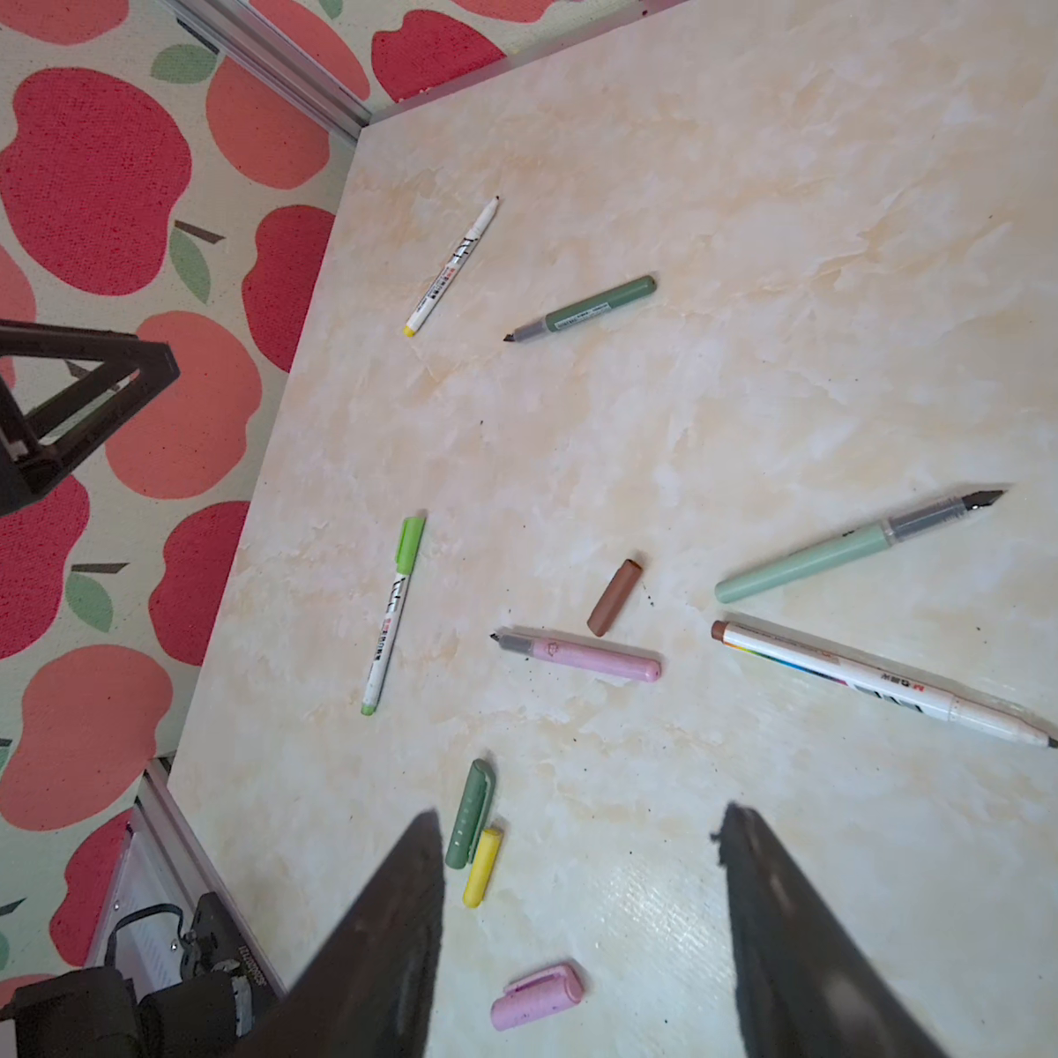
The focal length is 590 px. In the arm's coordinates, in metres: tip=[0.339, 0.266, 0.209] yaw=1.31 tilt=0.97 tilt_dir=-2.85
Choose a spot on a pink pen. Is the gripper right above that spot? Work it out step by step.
Pink pen: pixel (593, 659)
Where the gripper would land: (865, 757)
Gap right in the picture ≈ -0.129 m
Gap up in the picture ≈ 0.042 m
Picture right, in the arm's axes = (cos(yaw), sin(yaw)) = (cos(1.31), sin(1.31)) = (0.258, 0.966)
Picture up, in the arm's axes = (-sin(yaw), cos(yaw)) = (-0.966, 0.258)
Move = gap right × picture right + gap up × picture up = -0.129 × (0.258, 0.966) + 0.042 × (-0.966, 0.258) = (-0.074, -0.114) m
New position = tip + move = (0.339, 0.266) + (-0.074, -0.114) = (0.265, 0.152) m
Length of the move = √((-0.074)² + (-0.114)²) = 0.136 m
Lined up (within 0.02 m)? 0.136 ≥ 0.02, so no
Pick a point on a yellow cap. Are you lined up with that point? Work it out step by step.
Yellow cap: pixel (494, 835)
Where the gripper would land: (865, 757)
Gap right in the picture ≈ -0.205 m
Gap up in the picture ≈ -0.047 m
Picture right, in the arm's axes = (cos(yaw), sin(yaw)) = (cos(1.31), sin(1.31)) = (0.258, 0.966)
Picture up, in the arm's axes = (-sin(yaw), cos(yaw)) = (-0.966, 0.258)
Move = gap right × picture right + gap up × picture up = -0.205 × (0.258, 0.966) + (-0.047) × (-0.966, 0.258) = (-0.007, -0.210) m
New position = tip + move = (0.339, 0.266) + (-0.007, -0.210) = (0.332, 0.056) m
Length of the move = √((-0.007)² + (-0.210)²) = 0.210 m
Lined up (within 0.02 m)? 0.210 ≥ 0.02, so no
